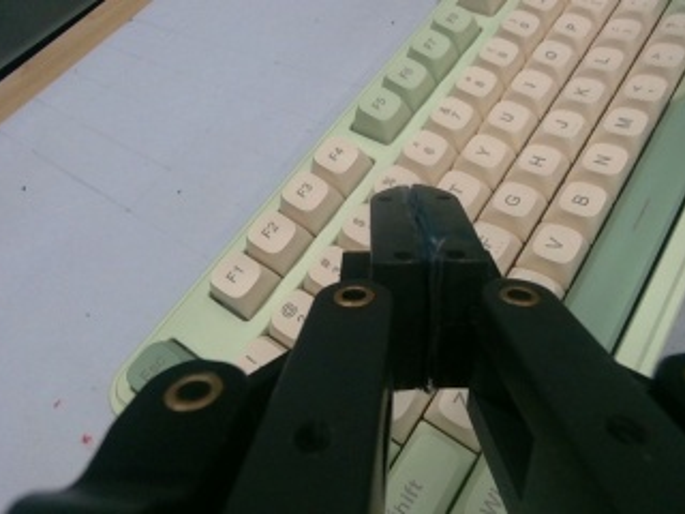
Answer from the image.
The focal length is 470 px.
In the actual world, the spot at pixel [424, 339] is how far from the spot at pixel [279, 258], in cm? The real-world distance between the spot at pixel [424, 339] and the spot at pixel [279, 258] is approximately 8.2 centimeters.
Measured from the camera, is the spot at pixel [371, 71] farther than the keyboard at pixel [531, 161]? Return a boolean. True
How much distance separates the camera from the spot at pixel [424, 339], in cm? The camera is separated from the spot at pixel [424, 339] by 8.8 centimeters.
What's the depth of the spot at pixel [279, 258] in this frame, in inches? The depth of the spot at pixel [279, 258] is 6.3 inches.
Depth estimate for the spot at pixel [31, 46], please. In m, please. The camera sees the spot at pixel [31, 46] at a depth of 1.411 meters.
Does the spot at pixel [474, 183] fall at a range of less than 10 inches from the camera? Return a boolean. True
